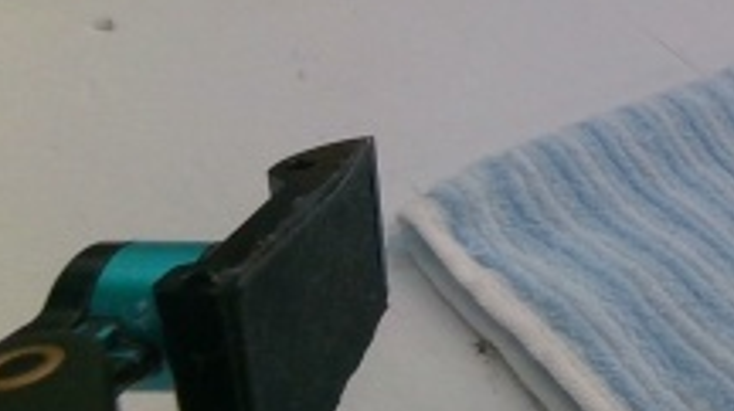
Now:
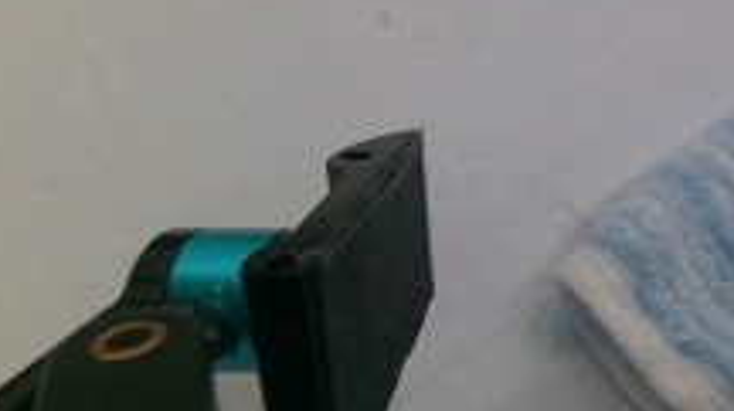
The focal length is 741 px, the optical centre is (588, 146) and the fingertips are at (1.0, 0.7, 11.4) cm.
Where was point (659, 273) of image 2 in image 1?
[468, 216]
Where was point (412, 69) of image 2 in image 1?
[318, 106]
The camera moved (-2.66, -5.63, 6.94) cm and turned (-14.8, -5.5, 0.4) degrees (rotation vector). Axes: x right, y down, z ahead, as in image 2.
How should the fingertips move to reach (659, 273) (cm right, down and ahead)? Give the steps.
In image 1: (468, 216)
Lens distortion: small
Without the rotation = (468, 216) rotated by (14.8, 5.5, -0.4) degrees = (540, 24)
Shift in y = 24 - 273 = -249 px
Pixels from centre = 24 - 146 = -122 px
Depth = (focal length · move down - pixels from centre · move ahead) / shift = (741 · (-5.63) - (-122) · 6.94) / (-249) = (-4171.83 - (-846.68)) / (-249) = -3325.15 / (-249) = 13.4 cm
Right of the camera = (x - centre x) · depth / focal length = (659 - 588) · 13.4 / 741 = 1.3 cm
Down from the camera = (y - centre y) · depth / focal length = (273 - 146) · 13.4 / 741 = 2.3 cm
Offset = (right, down, depth) - fingertips = (1.3, 2.3, 13.4) - (1.0, 0.7, 11.4) = (0.3, 1.6, 2.0) cm
Would the fingertips close on that exact spot? no
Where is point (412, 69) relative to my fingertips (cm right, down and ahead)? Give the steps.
In image 1: (318, 106)
Lens distortion: small
Without the rotation = (318, 106) rotated by (14.8, 5.5, -0.4) degrees = (385, -87)
Shift in y = -87 - 69 = -156 px
Pixels from centre = -87 - 146 = -233 px
Depth = (focal length · move down - pixels from centre · move ahead) / shift = (741 · (-5.63) - (-233) · 6.94) / (-156) = (-4171.83 - (-1617.02)) / (-156) = -2554.81 / (-156) = 16.4 cm
Right of the camera = (x - centre x) · depth / focal length = (412 - 588) · 16.4 / 741 = -3.9 cm
Down from the camera = (y - centre y) · depth / focal length = (69 - 146) · 16.4 / 741 = -1.7 cm
Offset = (right, down, depth) - fingertips = (-3.9, -1.7, 16.4) - (1.0, 0.7, 11.4) = (-4.9, -2.4, 5.0) cm
Would the fingertips close on that exact spot? no
